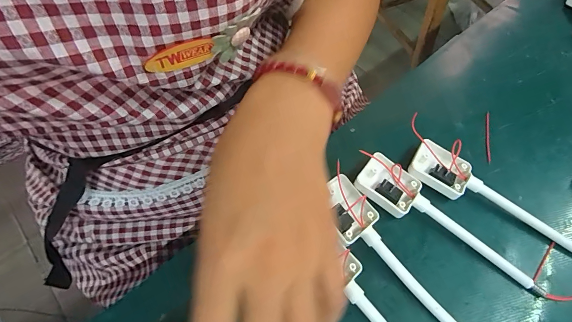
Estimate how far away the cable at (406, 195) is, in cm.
25.4
